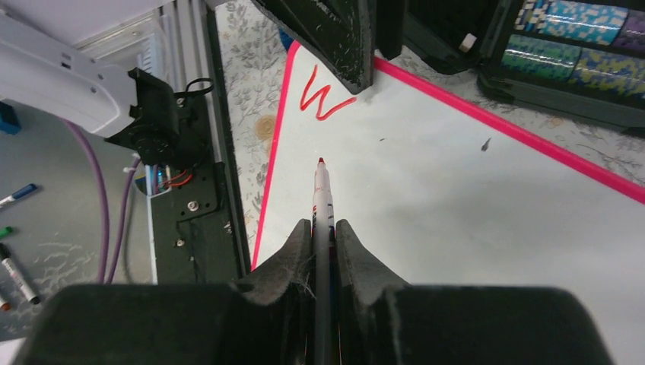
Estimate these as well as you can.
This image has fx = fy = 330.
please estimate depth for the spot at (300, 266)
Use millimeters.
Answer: 90 millimeters
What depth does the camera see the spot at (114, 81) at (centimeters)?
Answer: 33.2 centimeters
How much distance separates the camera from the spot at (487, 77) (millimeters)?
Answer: 368 millimeters
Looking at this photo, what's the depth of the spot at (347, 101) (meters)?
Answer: 0.214 meters
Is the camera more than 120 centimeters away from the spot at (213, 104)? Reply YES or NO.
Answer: NO
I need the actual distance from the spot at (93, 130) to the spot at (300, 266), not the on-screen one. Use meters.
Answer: 0.350 meters
